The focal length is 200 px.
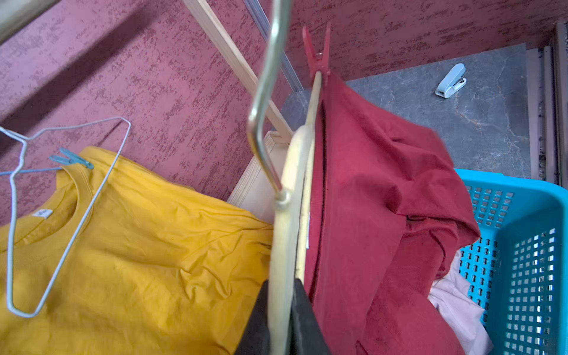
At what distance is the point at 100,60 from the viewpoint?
43.3cm

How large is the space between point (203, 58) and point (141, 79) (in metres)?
0.190

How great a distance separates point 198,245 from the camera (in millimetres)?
474

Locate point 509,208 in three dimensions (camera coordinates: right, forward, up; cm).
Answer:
(32.8, 28.6, -4.3)

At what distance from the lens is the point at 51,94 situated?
0.386m

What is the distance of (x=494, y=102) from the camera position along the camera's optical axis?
1.419ft

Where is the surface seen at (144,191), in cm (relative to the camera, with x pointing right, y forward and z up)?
(-30.1, 43.8, -3.2)

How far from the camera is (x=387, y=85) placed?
0.622 metres

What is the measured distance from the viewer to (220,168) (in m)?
0.684

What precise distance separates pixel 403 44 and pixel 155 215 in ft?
2.662

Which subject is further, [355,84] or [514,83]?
[355,84]

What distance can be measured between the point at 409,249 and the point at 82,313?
17.72 inches

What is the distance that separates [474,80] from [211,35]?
2.059 ft

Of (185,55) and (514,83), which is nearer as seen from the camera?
(514,83)

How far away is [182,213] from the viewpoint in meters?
0.473

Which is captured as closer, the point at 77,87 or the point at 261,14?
the point at 77,87

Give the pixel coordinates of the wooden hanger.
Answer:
(291, 172)

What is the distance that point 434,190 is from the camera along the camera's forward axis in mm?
256
